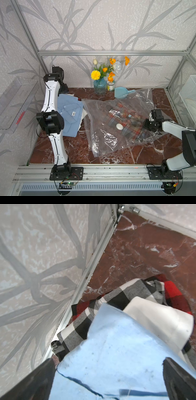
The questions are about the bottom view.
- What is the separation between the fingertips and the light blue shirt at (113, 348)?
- That's about 4.8cm.
